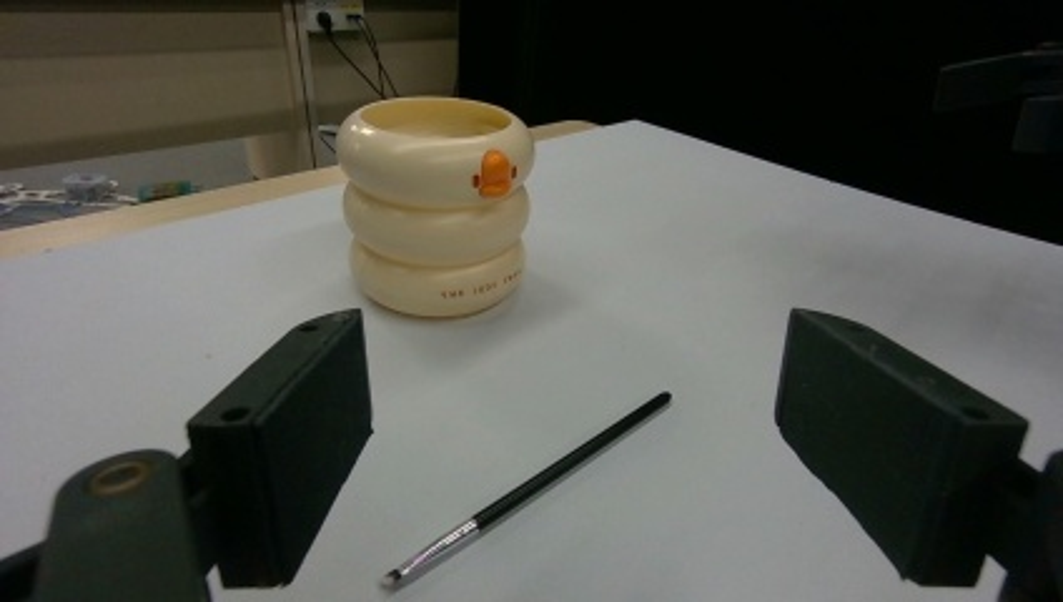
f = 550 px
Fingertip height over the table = 11cm
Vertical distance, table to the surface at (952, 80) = 13cm
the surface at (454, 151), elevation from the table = 9cm
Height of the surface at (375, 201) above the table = 6cm
